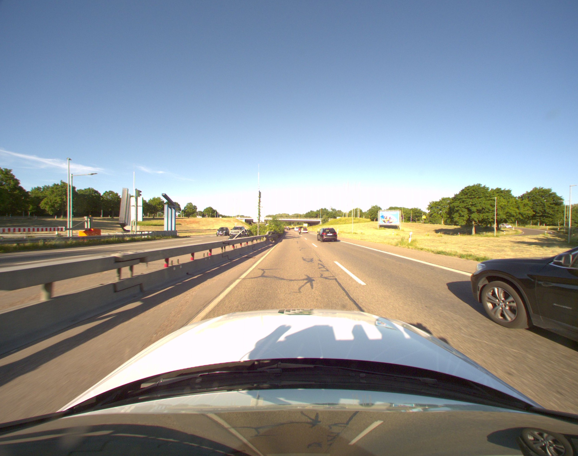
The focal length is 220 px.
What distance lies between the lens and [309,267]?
8384 mm

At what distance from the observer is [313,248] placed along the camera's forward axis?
52.3 ft

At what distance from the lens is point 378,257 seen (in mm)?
10572

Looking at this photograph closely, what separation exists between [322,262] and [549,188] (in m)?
112

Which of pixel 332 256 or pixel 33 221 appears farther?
pixel 33 221

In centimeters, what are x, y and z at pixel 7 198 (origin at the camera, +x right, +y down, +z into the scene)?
(-4117, -394, 3115)

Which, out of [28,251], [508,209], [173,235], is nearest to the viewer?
[28,251]

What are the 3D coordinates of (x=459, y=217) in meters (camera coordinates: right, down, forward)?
(45.78, -2.47, 59.53)

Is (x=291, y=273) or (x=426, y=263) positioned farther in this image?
(x=426, y=263)

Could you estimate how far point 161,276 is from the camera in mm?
5551

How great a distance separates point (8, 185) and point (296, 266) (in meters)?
97.5

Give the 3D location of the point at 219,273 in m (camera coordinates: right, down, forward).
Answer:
(-2.41, 1.52, 7.10)

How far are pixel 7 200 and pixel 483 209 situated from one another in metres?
103

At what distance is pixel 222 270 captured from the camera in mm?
7472

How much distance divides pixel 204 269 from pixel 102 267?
142 inches

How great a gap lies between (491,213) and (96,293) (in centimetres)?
7346

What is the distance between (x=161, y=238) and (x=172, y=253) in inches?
968

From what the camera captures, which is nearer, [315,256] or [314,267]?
[314,267]

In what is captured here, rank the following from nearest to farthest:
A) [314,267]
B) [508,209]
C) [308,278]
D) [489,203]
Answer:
1. [308,278]
2. [314,267]
3. [489,203]
4. [508,209]

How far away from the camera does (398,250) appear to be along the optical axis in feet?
45.1

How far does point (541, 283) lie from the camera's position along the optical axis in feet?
9.04

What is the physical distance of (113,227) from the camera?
259 feet

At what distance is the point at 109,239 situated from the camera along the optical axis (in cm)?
1949
